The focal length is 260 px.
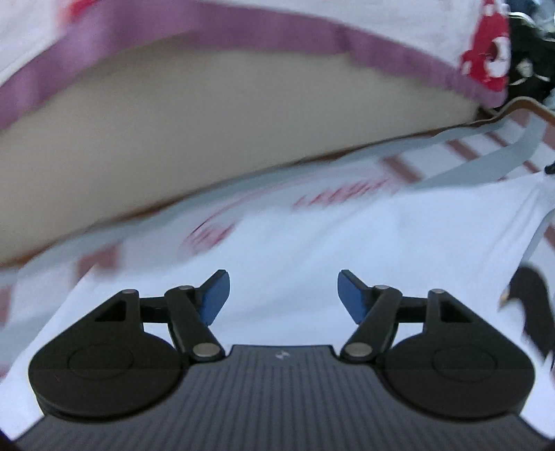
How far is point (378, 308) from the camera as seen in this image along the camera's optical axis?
81 millimetres

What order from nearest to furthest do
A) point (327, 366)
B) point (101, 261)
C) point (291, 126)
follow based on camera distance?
point (327, 366) < point (101, 261) < point (291, 126)

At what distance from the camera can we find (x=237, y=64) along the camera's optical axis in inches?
9.00

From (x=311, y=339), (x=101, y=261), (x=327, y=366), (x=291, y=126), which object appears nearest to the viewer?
(x=327, y=366)

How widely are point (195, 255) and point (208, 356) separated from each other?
0.196 metres

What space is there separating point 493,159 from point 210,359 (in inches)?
22.31

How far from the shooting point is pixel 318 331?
18.2cm

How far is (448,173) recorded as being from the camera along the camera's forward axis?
0.334m

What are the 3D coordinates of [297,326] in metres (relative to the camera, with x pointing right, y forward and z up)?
(0.015, 0.186, -0.080)

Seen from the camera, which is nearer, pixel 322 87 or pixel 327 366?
pixel 327 366

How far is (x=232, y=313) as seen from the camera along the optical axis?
197 mm

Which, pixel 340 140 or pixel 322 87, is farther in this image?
pixel 340 140

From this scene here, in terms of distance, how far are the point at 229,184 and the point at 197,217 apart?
6.3 centimetres

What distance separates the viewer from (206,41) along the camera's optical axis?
191 millimetres

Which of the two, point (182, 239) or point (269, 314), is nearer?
point (269, 314)

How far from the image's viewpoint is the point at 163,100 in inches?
8.88

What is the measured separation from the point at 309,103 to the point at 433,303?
10.94 inches

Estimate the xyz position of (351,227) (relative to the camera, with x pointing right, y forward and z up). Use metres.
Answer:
(0.066, 0.227, -0.005)

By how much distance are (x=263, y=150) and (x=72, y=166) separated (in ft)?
0.781

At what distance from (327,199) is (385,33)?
0.227 m

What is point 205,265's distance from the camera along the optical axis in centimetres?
23.8

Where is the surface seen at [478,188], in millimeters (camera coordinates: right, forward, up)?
(311, 312, 52)

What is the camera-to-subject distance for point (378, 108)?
34.2 cm
